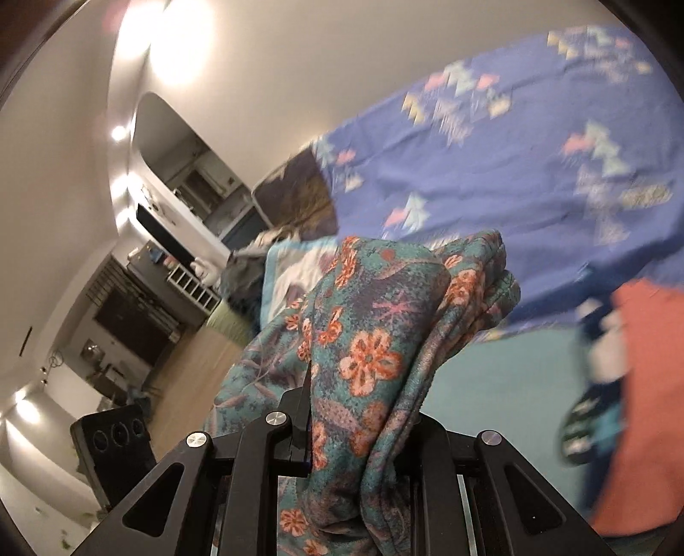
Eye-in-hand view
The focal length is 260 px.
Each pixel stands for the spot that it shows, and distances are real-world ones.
distance from pixel 162,391 to pixel 505,149 is roughly 441.2 cm
Checking pixel 505,149 against pixel 372,99, the farther from the camera turns out to be pixel 372,99.
In this image, the depth of pixel 201,228 is roughly 237.0 cm.
distance from pixel 315,87 to pixel 358,282 is roughly 114.9 cm
The scene depth at pixel 162,391 is 307.6 cm.
Measured point to point, pixel 372,99 and pixel 201,228 are 223.1 cm apart.
Looking at pixel 315,87 and pixel 133,315, what sits nearer the lens is pixel 315,87.
